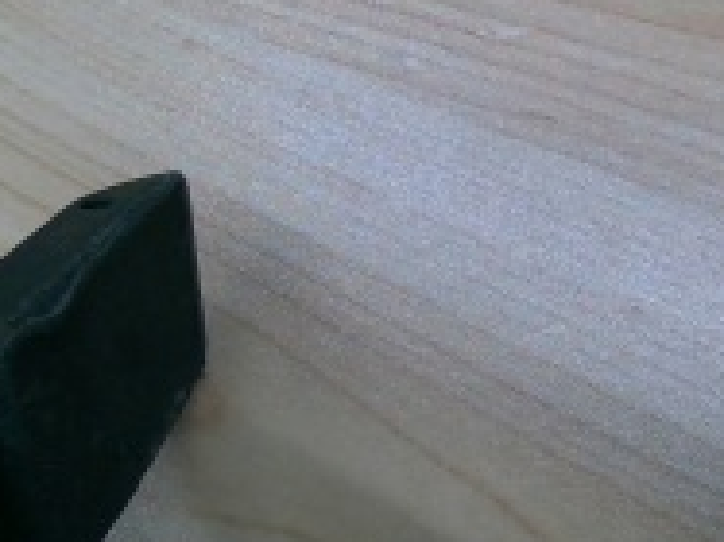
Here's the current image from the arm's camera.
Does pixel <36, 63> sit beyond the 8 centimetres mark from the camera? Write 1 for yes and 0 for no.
1
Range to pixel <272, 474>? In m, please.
0.098
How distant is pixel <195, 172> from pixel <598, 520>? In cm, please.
6.6
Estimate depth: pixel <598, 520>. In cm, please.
9.2
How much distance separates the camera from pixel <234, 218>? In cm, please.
11.1
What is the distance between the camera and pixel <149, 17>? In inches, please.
4.9
